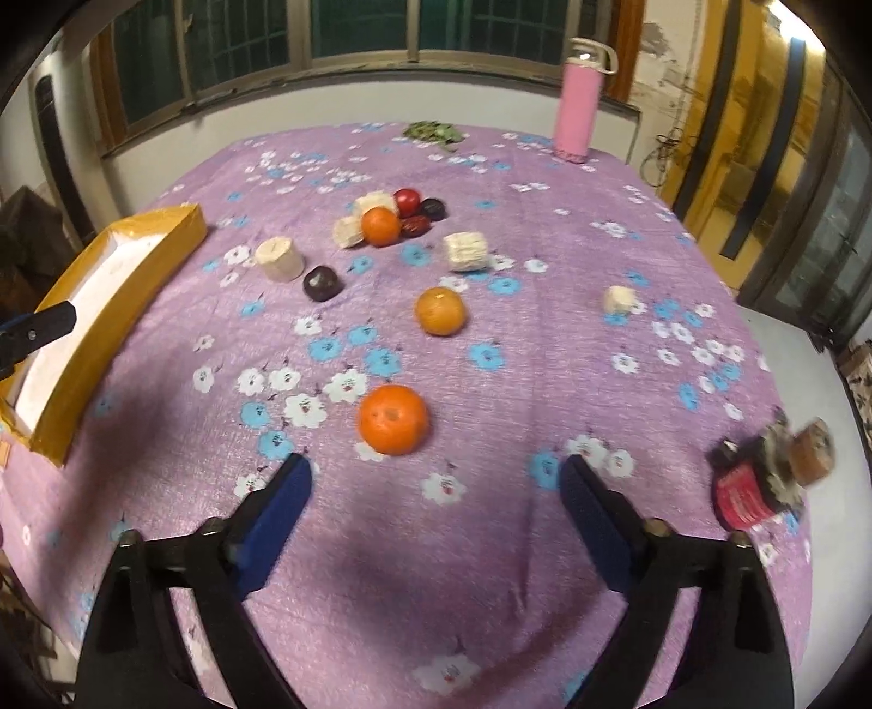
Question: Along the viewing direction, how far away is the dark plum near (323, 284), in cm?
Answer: Approximately 22 cm.

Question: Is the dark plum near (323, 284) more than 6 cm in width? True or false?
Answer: False

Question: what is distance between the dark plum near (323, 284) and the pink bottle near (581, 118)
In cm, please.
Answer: About 51 cm, straight-line.

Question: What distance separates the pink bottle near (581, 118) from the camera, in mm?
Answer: It's roughly 402 mm from the lens.

